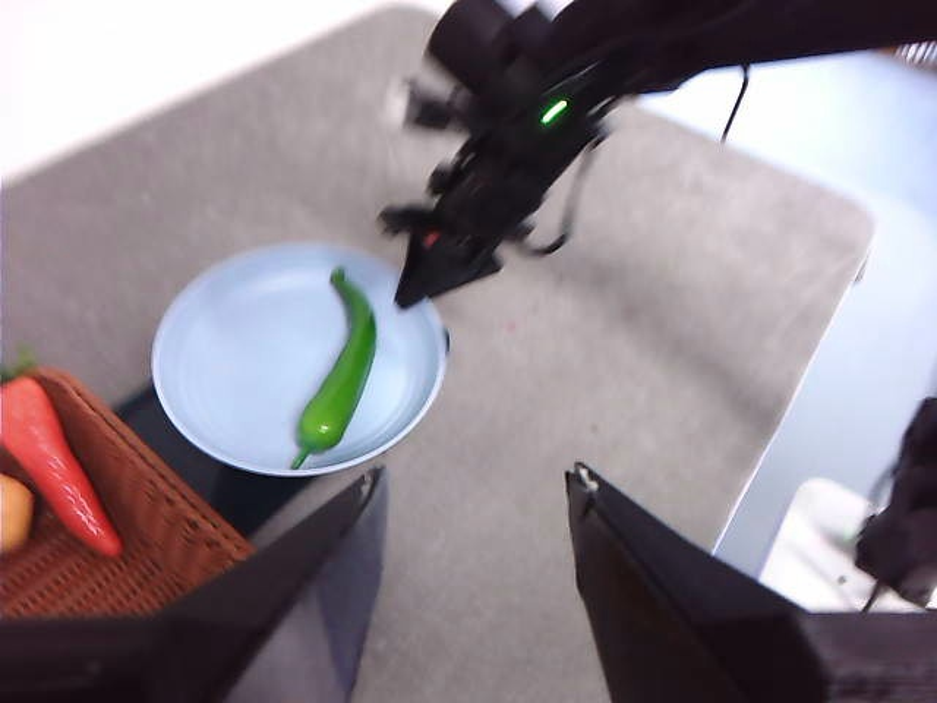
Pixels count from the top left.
Operator: How far across, left or right, is the basket @ [131, 513] from the jaws (centimeters)? Use a full sentence.
Robot: Compared with the fingertips, the basket @ [131, 513] sits off to the side by 24.3 cm left.
Operator: Horizontal alignment with the pepper @ [340, 377] requires moving which way, left or right? Use a full sentence.
Robot: To reach the pepper @ [340, 377], the hand has to go left.
Operator: What's the range from the camera to the pepper @ [340, 377] (centimeters)? Use a full sentence.
Robot: The distance from the camera to the pepper @ [340, 377] is 55.9 cm.
Operator: how far do I still have to push forward to be even with the basket @ [131, 513]
In centimeters, please. Use a full sentence.
Robot: The along-axis distance from the fingertips to the basket @ [131, 513] works out to 28.3 cm.
Operator: What's the vertical misalignment between the gripper heading and the basket @ [131, 513], seen in the wrist cam (centimeters)? Use a full sentence.
Robot: In end-effector coordinates, the vertical delta from the gripper's pointing axis to the basket @ [131, 513] is 19.7 cm down.
